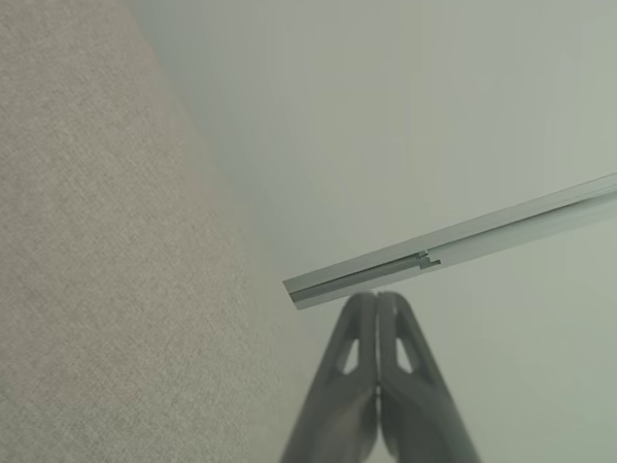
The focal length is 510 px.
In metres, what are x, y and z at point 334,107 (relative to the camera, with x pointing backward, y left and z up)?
(-0.680, -0.035, 0.161)

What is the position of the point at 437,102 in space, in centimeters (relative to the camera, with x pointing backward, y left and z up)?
(-66.6, -17.0, 17.0)

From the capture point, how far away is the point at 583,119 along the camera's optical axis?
2.147 ft

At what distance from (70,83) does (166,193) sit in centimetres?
7.2

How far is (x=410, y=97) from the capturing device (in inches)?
26.17

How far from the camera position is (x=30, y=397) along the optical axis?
7.09 inches

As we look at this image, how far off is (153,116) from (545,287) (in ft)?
2.258

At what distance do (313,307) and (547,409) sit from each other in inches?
19.99

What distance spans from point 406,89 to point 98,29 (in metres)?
0.436

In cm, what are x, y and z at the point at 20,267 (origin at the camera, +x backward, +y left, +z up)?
(-19.6, 10.3, -1.4)

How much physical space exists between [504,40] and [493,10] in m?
0.038

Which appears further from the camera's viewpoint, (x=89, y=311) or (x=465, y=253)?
(x=465, y=253)

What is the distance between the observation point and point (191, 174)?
347mm

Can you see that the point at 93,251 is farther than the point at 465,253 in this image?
No

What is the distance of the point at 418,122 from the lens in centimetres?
68.0

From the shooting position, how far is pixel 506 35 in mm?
617

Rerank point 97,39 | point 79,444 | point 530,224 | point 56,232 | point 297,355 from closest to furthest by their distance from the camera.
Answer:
point 79,444, point 56,232, point 97,39, point 297,355, point 530,224

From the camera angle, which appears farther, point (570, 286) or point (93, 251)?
point (570, 286)

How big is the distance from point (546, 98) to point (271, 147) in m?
0.375

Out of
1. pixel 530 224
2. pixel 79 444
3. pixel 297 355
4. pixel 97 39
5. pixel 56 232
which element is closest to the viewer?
pixel 79 444

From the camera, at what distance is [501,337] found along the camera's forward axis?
2.776 ft

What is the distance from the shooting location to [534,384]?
0.886m

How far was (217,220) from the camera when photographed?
1.166 feet
